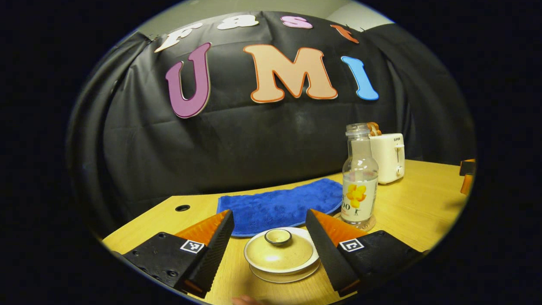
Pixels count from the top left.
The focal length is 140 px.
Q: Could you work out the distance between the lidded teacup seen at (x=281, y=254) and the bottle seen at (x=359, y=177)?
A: around 14.3 cm
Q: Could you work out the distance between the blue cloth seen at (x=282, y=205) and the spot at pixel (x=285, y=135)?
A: around 28.0 cm
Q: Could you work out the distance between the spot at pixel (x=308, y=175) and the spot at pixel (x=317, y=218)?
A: around 40.8 cm
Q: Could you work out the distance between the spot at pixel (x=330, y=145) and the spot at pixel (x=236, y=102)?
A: around 38.1 cm
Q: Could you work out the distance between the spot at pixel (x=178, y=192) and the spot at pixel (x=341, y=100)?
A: around 78.3 cm
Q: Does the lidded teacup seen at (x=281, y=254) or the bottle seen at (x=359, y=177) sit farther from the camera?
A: the bottle
